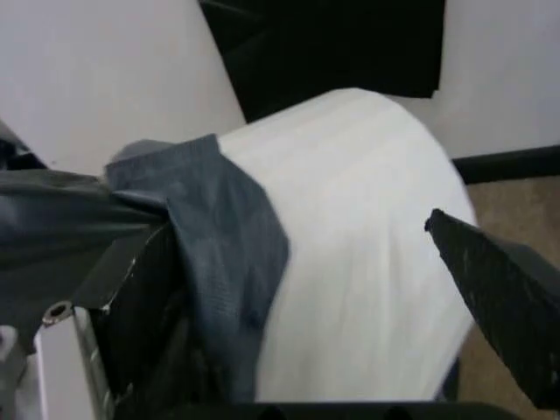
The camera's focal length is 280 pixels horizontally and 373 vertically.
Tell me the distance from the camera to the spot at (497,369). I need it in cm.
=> 40.1 cm
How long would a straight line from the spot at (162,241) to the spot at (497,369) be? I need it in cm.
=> 49.5 cm
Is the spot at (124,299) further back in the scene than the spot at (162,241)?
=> nope
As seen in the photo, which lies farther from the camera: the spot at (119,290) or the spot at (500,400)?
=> the spot at (500,400)
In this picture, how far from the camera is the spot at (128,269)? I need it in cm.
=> 8.1 cm
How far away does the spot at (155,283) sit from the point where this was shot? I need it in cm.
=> 9.5 cm
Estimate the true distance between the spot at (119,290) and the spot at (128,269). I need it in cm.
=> 0.7 cm
